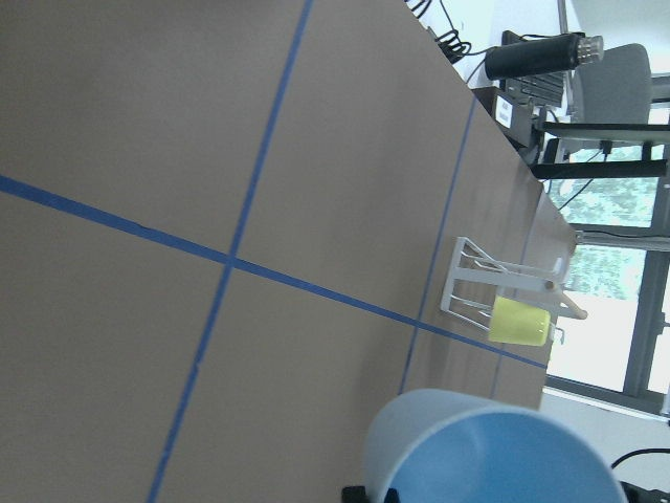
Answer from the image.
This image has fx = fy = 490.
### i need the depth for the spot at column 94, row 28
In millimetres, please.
354 mm.

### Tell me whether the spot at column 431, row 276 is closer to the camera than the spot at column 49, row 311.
No.

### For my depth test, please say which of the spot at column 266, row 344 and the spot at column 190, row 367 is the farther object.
The spot at column 266, row 344.

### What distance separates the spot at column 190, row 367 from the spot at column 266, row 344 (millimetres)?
94 mm.

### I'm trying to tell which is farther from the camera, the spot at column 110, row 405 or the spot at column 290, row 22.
The spot at column 290, row 22.

